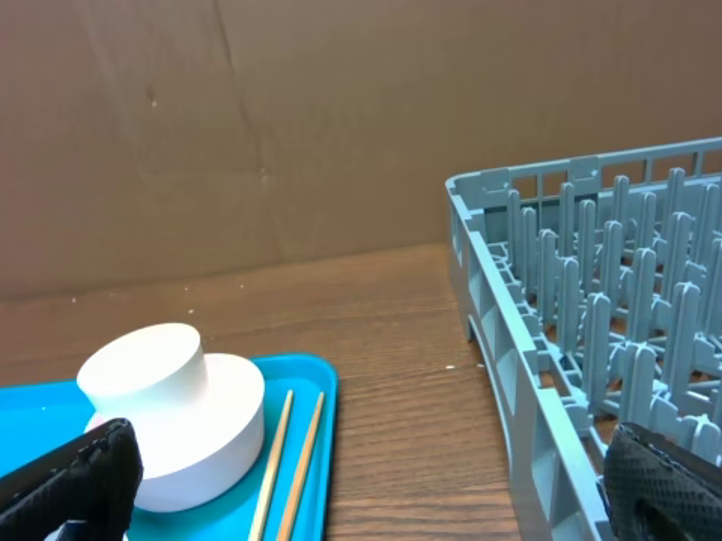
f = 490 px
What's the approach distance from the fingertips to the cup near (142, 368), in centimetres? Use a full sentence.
Ignoring sideways offset, the cup near (142, 368) is ahead of the fingertips along the tool axis by 17.6 cm.

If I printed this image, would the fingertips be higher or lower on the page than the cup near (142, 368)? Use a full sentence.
The fingertips are lower in the image.

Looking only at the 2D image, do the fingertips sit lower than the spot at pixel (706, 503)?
No.

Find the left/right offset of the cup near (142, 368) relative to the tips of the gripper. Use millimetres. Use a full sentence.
In the left-right direction, the cup near (142, 368) is displaced from the claw by 143 mm left.

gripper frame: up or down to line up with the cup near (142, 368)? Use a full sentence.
To aim directly at the cup near (142, 368), the end effector must shift, in its own frame, down.

